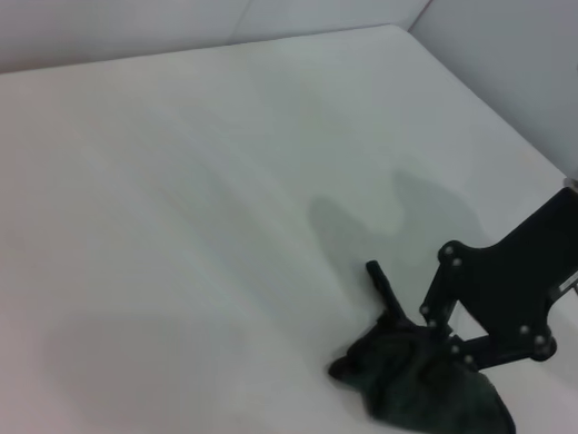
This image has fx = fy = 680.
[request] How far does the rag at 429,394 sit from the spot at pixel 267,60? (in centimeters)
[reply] About 35.5 cm apart.
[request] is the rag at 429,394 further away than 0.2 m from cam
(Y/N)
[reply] Y
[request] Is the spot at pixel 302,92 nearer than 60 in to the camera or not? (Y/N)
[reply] Y
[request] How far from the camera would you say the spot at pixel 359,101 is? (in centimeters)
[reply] The spot at pixel 359,101 sits about 68.4 cm away.
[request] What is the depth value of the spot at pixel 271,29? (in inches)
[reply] About 25.9 in.
